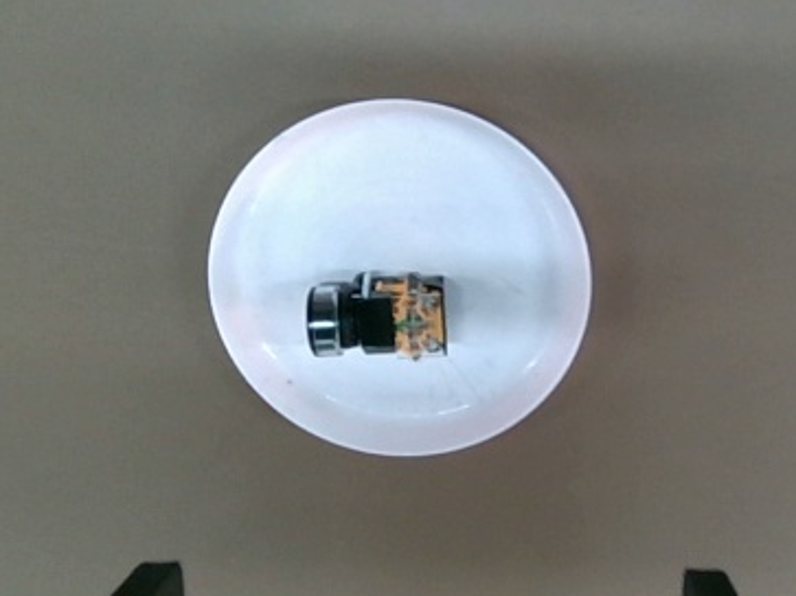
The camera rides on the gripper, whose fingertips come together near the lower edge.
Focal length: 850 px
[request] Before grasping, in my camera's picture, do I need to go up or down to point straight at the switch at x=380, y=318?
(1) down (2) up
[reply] (2)
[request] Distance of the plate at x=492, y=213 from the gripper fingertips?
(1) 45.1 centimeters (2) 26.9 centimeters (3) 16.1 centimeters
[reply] (2)
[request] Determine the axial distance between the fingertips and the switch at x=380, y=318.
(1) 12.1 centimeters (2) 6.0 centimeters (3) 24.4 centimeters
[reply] (3)
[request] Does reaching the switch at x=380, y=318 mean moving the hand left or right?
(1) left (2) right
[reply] (1)
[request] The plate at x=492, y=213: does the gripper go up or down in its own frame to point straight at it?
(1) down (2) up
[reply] (2)
